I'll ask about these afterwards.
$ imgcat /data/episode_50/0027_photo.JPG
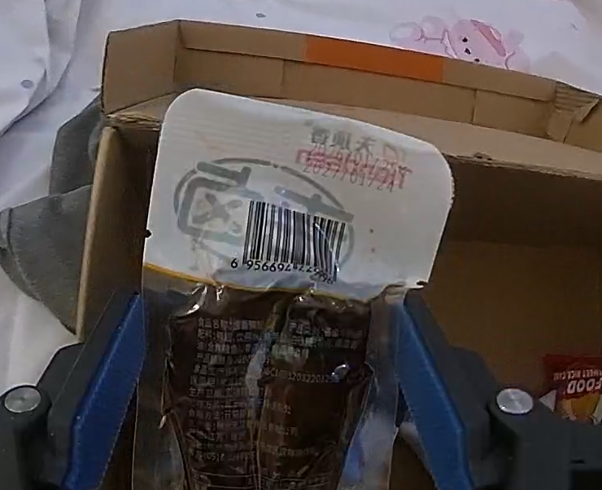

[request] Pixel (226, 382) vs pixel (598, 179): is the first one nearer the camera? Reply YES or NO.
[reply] YES
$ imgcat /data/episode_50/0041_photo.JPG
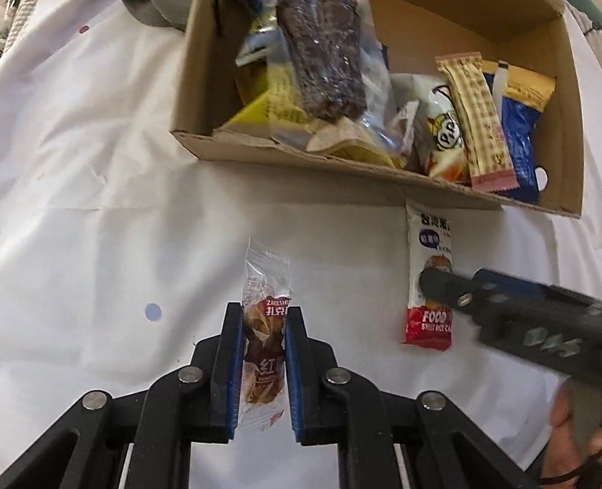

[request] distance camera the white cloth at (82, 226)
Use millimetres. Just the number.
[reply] 155
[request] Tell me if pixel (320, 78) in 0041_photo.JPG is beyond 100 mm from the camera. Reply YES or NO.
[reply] YES
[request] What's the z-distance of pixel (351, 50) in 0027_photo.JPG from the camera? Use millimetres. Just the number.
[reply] 311
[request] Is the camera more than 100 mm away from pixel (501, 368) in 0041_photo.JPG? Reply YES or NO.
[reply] YES
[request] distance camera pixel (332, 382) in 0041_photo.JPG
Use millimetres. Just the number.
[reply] 76
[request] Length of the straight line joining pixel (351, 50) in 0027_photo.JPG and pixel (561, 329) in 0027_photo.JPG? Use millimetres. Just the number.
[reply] 220
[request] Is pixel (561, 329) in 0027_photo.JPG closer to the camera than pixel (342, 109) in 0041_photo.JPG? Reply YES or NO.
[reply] NO
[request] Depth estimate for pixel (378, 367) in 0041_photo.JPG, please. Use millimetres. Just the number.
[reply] 186
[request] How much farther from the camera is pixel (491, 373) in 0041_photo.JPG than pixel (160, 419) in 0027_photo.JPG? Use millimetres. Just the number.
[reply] 86
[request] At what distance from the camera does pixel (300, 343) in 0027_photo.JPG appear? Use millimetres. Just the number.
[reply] 113
